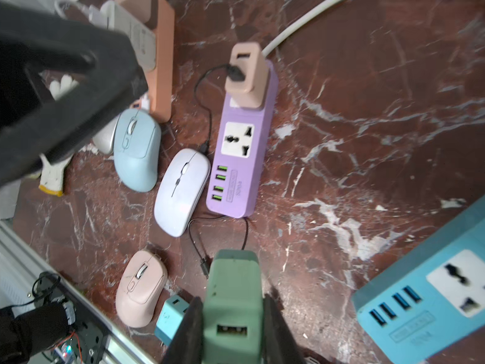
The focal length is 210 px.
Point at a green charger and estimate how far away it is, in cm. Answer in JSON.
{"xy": [232, 305], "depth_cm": 7.9}
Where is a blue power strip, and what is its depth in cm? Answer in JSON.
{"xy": [465, 277], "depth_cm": 15.1}
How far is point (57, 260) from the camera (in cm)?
40.5
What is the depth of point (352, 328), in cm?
20.4
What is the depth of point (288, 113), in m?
0.24
